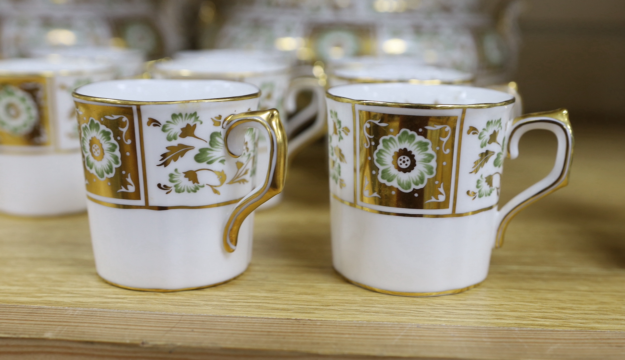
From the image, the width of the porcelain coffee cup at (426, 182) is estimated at 3.0 in.
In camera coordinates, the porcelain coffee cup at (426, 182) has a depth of 11.6 in.
